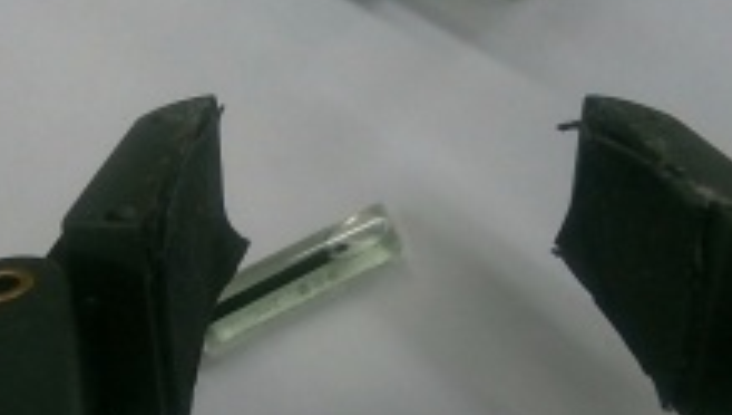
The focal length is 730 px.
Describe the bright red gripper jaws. The jaws are black, not red.
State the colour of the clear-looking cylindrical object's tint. It has a pale green tint.
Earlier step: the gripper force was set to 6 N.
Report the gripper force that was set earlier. The gripper force was set to 6 N.
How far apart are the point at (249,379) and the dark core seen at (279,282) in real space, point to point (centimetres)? 1.7 cm.
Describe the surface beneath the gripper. A plain, light grey or white surface.
